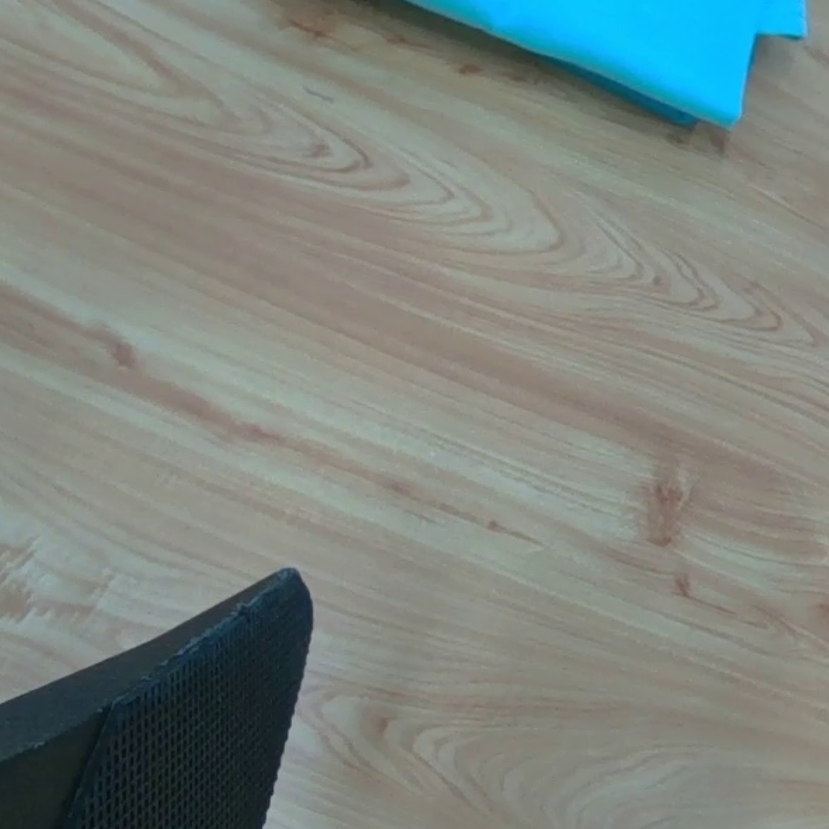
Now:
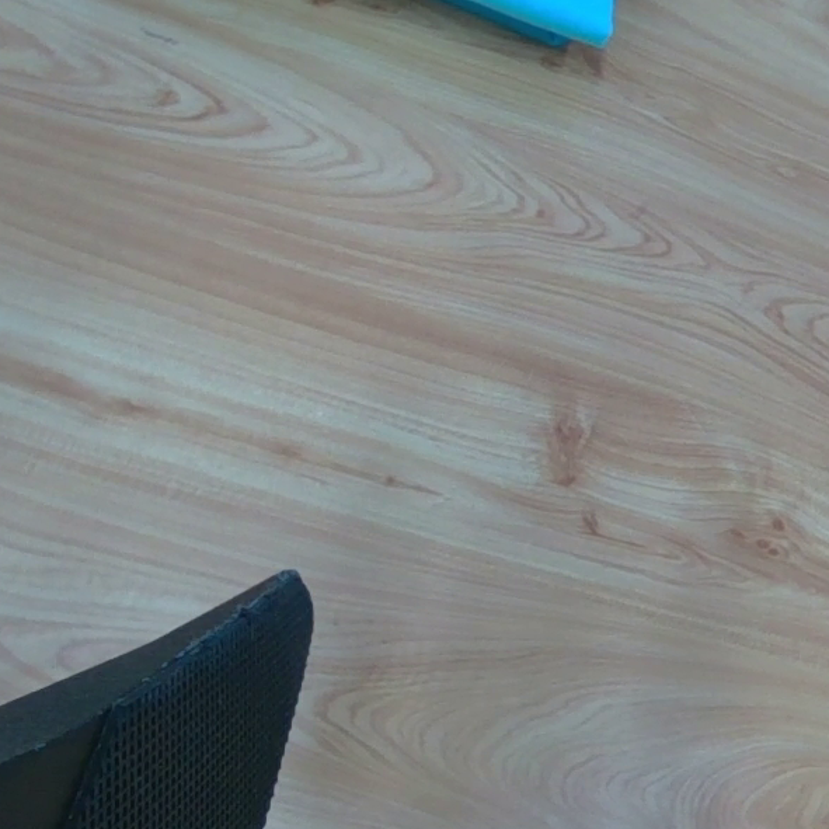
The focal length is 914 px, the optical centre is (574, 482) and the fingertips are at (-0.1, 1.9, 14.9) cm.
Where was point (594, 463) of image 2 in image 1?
[690, 526]
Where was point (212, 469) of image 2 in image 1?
[327, 498]
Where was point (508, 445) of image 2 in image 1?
[608, 501]
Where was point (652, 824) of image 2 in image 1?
out of view
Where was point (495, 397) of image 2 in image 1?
[600, 454]
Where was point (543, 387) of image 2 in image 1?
[647, 448]
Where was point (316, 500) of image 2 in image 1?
[422, 537]
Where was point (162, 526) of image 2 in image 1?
[276, 548]
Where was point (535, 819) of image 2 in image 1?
out of view
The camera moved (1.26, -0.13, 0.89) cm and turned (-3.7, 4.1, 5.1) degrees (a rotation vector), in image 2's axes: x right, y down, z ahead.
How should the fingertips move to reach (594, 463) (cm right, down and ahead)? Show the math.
In image 1: (690, 526)
Lens distortion: small
Corrected for the turn = (690, 526) rotated by (3.7, -4.1, -5.1) degrees = (625, 459)
Parallax in x = 625 − 594 = 31 px
Pixels from centre = 625 − 574 = 51 px
Depth = (focal length × move right − pixels from centre × move ahead) ÷ parallax = (914 × 1.26 − 51 × 0.89) ÷ 31 = (1151.64 − 45.39) ÷ 31 = 1106.25 ÷ 31 = 35.7 cm
Right of the camera = (x − centre x) × depth ÷ focal length = (594 − 574) × 35.7 ÷ 914 = 0.8 cm
Down from the camera = (y − centre y) × depth ÷ focal length = (463 − 482) × 35.7 ÷ 914 = -0.7 cm
From the fingertips = (right, down, depth) − fingertips = (0.8, -0.7, 35.7) − (-0.1, 1.9, 14.9) = (0.9, -2.6, 20.8) cm
Between the fingers? no
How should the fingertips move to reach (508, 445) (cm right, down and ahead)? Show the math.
In image 1: (608, 501)
Lens distortion: small
Corrected for the turn = (608, 501) rotated by (3.7, -4.1, -5.1) degrees = (542, 442)
Parallax in x = 542 − 508 = 34 px
Pixels from centre = 542 − 574 = -32 px
Depth = (focal length × move right − pixels from centre × move ahead) ÷ parallax = (914 × 1.26 − (-32) × 0.89) ÷ 34 = (1151.64 − (-28.48)) ÷ 34 = 1180.12 ÷ 34 = 34.7 cm
Right of the camera = (x − centre x) × depth ÷ focal length = (508 − 574) × 34.7 ÷ 914 = -2.5 cm
Down from the camera = (y − centre y) × depth ÷ focal length = (445 − 482) × 34.7 ÷ 914 = -1.4 cm
From the fingertips = (right, down, depth) − fingertips = (-2.5, -1.4, 34.7) − (-0.1, 1.9, 14.9) = (-2.4, -3.3, 19.8) cm
Between the fingers? no
